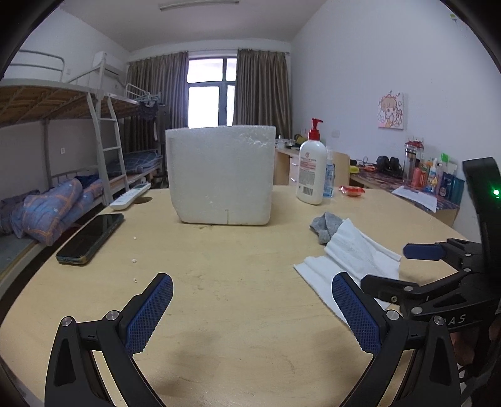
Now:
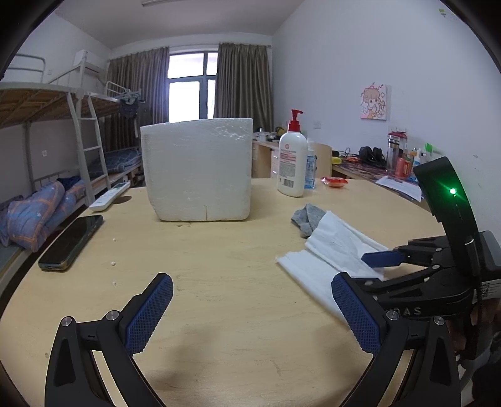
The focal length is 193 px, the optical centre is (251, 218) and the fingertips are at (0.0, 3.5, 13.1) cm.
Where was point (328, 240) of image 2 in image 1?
[347, 245]
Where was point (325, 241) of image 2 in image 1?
[343, 247]
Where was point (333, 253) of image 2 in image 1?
[351, 259]
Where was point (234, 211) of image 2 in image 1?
[254, 216]
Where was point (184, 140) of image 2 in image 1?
[207, 145]
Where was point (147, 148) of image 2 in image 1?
[171, 152]
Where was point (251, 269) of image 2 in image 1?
[269, 272]
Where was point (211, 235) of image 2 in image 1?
[232, 238]
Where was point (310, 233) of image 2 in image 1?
[328, 240]
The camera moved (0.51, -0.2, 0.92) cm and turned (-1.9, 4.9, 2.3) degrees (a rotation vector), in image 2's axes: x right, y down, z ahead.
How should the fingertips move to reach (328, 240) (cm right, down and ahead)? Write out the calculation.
In image 1: (347, 245)
Lens distortion: small
Without the rotation = (347, 245) rotated by (1.9, -4.9, -2.3) degrees = (328, 234)
Shift in y = 234 - 240 = -6 px, too small to triangulate
Depth ≈ 22.5 cm
Right of the camera ≈ 9.5 cm
Down from the camera ≈ 2.7 cm
From the fingertips = (right, down, depth) - fingertips = (9.5, 2.7, 22.5) - (0.0, 3.5, 13.1) = (9.5, -0.8, 9.4) cm
Between the fingers? no
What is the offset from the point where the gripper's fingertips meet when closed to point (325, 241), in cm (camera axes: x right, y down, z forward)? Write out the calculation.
In image 1: (343, 247)
Lens distortion: small
Without the rotation = (343, 247) rotated by (1.9, -4.9, -2.3) degrees = (324, 236)
Shift in y = 236 - 241 = -5 px, too small to triangulate
Depth ≈ 22.7 cm
Right of the camera ≈ 9.1 cm
Down from the camera ≈ 2.9 cm
From the fingertips = (right, down, depth) - fingertips = (9.1, 2.9, 22.7) - (0.0, 3.5, 13.1) = (9.1, -0.6, 9.6) cm
Between the fingers? no
